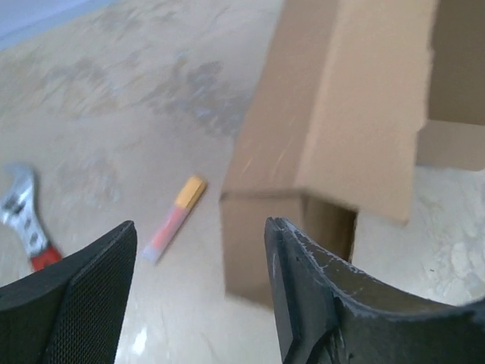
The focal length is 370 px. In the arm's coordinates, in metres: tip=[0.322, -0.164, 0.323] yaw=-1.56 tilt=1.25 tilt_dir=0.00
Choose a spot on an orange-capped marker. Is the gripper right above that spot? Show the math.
Orange-capped marker: at (175, 219)
Spot straight below the gripper: (208, 286)
Offset right in the image: about -0.040 m
Offset up in the image: about 0.077 m
Image right, in the arm's axes = (cos(yaw), sin(yaw)) = (cos(-1.56), sin(-1.56)) = (0.011, -1.000)
Image up, in the arm's axes = (-sin(yaw), cos(yaw)) = (1.000, 0.011)
Move = offset right * image right + offset up * image up = -0.040 * (0.011, -1.000) + 0.077 * (1.000, 0.011) = (0.077, 0.041) m
Goal = tip + move = (0.322, -0.164) + (0.077, 0.041) = (0.399, -0.123) m
Length of the move = sqrt(0.077^2 + 0.041^2) = 0.087 m
Lined up (within 0.02 m)? 0.087 >= 0.02, so no
